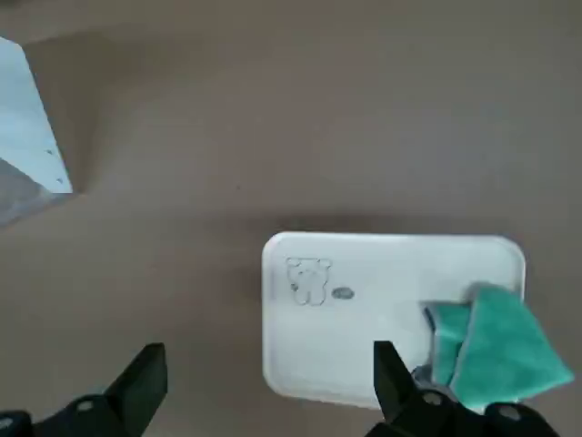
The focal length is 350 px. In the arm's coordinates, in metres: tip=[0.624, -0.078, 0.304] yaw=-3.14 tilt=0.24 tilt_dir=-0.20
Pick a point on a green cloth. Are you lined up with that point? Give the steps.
Green cloth: at (494, 355)
Going straight down, the gripper lands at: (340, 246)
Gap right in the image: about 0.170 m
Gap up in the image: about -0.109 m
Image right, in the arm's axes = (cos(yaw), sin(yaw)) = (cos(-3.14), sin(-3.14)) = (-1.000, -0.002)
Image up, in the arm's axes = (-sin(yaw), cos(yaw)) = (0.002, -1.000)
Move = gap right * image right + gap up * image up = 0.170 * (-1.000, -0.002) + (-0.109) * (0.002, -1.000) = (-0.170, 0.109) m
New position = tip + move = (0.624, -0.078) + (-0.170, 0.109) = (0.454, 0.031) m
Length of the move = sqrt((-0.170)^2 + 0.109^2) = 0.202 m
Lined up (within 0.02 m)? 0.202 >= 0.02, so no
